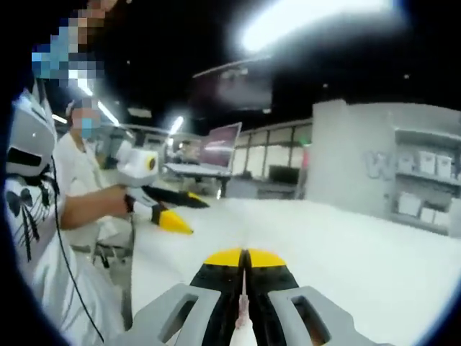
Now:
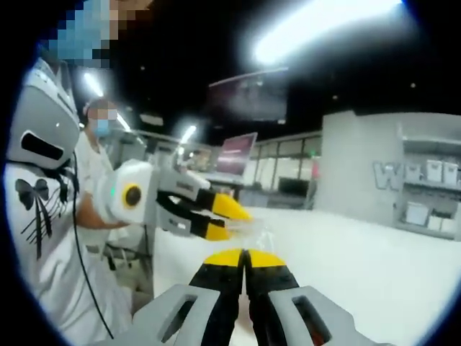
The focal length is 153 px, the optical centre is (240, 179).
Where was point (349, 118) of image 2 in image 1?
[340, 107]
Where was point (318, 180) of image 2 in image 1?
[309, 169]
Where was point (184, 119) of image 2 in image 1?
[172, 110]
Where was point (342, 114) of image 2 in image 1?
[332, 103]
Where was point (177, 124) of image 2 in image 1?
[166, 115]
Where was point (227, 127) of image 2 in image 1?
[214, 118]
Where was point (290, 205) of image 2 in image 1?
[281, 194]
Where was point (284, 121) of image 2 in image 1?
[269, 110]
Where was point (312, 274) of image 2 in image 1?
[293, 272]
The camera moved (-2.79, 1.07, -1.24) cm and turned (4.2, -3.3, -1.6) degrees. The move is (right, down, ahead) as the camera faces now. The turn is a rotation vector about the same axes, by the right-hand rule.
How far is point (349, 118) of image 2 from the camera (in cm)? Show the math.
In image 1: (340, 107)
Lens distortion: too large to triangulate
Depth ≈ 238.5 cm
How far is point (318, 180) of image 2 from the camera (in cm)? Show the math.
In image 1: (309, 169)
Lens distortion: too large to triangulate
Depth ≈ 283.6 cm
